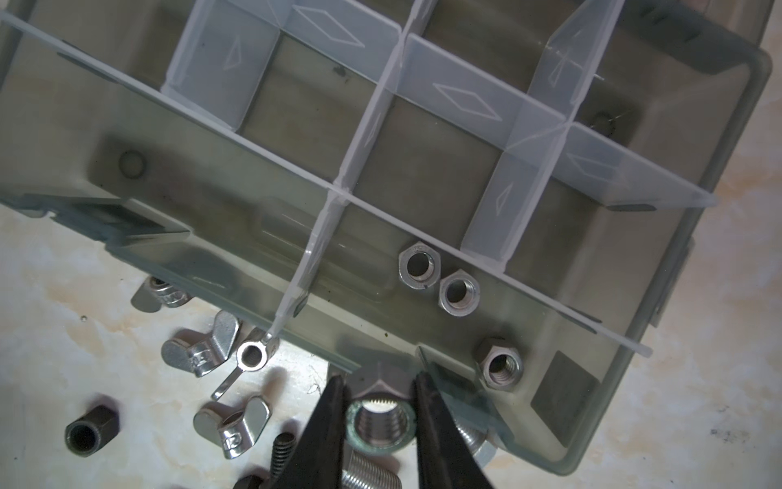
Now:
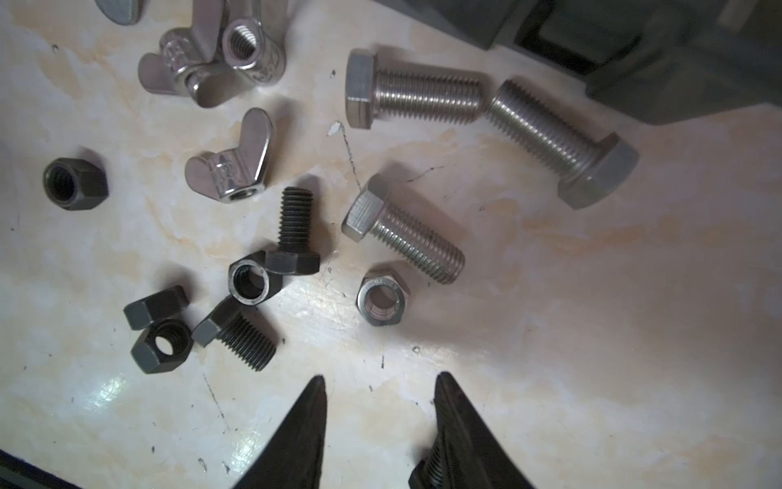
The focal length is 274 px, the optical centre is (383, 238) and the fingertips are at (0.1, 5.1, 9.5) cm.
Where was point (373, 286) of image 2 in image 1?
out of view
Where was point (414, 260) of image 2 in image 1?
out of view
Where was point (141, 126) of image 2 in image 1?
[157, 380]
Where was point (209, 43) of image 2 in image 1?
[224, 349]
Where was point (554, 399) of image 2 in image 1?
out of view
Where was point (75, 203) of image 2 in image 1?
[94, 450]
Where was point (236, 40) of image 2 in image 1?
[247, 356]
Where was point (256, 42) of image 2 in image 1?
[261, 356]
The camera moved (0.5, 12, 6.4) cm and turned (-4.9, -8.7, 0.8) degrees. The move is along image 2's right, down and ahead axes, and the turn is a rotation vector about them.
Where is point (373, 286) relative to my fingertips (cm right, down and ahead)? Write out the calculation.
In image 1: out of view, so can't triangulate
Depth ≈ 11.9 cm
Right of the camera = (x − centre x) × depth ÷ focal length = (373 − 383) × 11.9 ÷ 274 = -0.4 cm
Down from the camera = (y − centre y) × depth ÷ focal length = (286 − 238) × 11.9 ÷ 274 = 2.1 cm
From the fingertips = (right, down, depth) − fingertips = (-0.4, 2.1, 11.9) − (0.1, 5.1, 9.5) = (-0.5, -3.0, 2.4) cm
Between the fingers? no
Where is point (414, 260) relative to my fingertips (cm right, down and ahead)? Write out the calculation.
In image 1: out of view, so can't triangulate
Depth ≈ 11.2 cm
Right of the camera = (x − centre x) × depth ÷ focal length = (414 − 383) × 11.2 ÷ 274 = 1.3 cm
Down from the camera = (y − centre y) × depth ÷ focal length = (260 − 238) × 11.2 ÷ 274 = 0.9 cm
From the fingertips = (right, down, depth) − fingertips = (1.3, 0.9, 11.2) − (0.1, 5.1, 9.5) = (1.2, -4.2, 1.7) cm
Between the fingers? no
